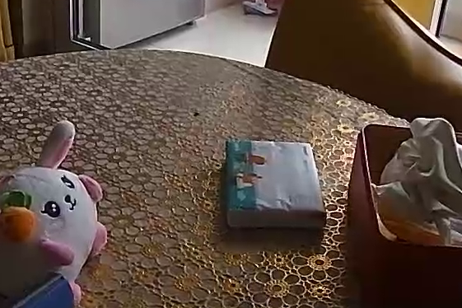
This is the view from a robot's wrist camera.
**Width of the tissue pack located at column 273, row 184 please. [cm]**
8.6 cm

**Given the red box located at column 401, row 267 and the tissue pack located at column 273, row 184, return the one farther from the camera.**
The tissue pack

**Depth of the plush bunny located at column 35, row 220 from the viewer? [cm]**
37.5 cm

